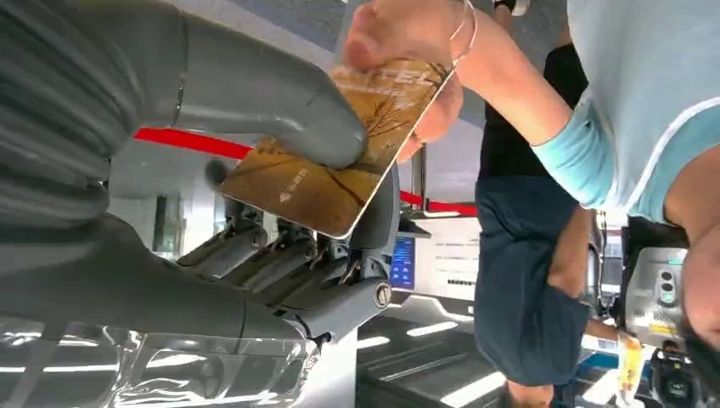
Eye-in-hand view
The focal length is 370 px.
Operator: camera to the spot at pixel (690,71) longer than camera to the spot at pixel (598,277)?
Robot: no
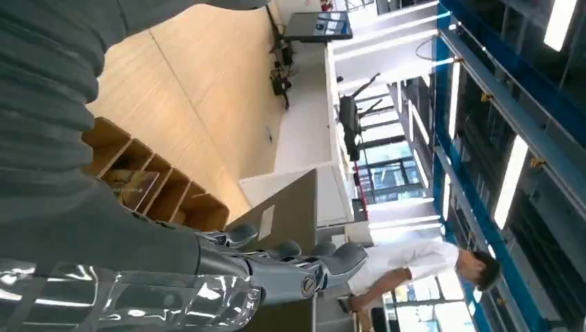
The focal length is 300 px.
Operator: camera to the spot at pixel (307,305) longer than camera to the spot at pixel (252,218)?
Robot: no
